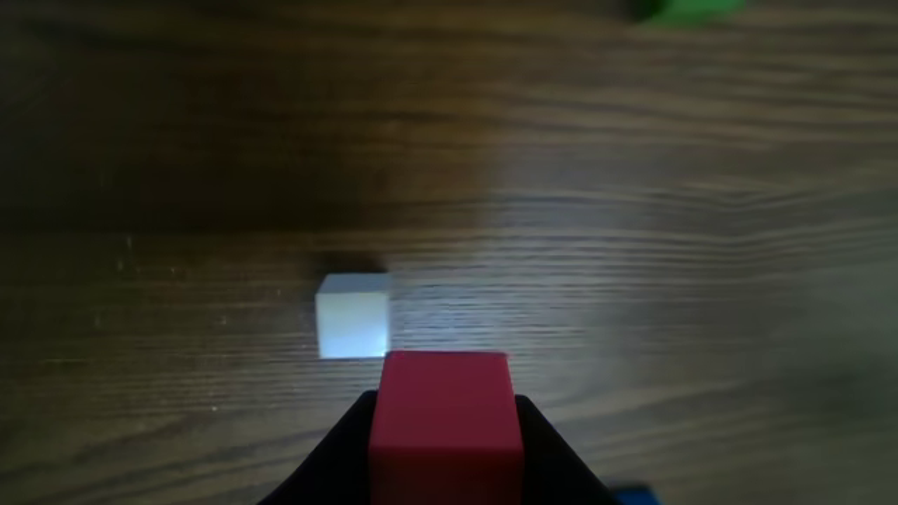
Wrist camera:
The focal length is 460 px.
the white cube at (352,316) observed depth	0.160 m
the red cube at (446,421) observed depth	0.078 m
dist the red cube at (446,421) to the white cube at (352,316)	0.087 m
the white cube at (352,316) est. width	0.026 m
